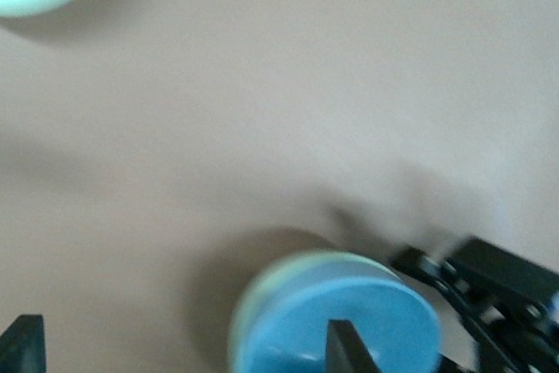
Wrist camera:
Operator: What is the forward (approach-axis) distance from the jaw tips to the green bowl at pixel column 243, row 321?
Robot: About 4.8 inches along the axis.
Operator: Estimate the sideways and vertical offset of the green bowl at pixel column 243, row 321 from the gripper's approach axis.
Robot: You'd move 1.1 inches to the right and 1.8 inches down.
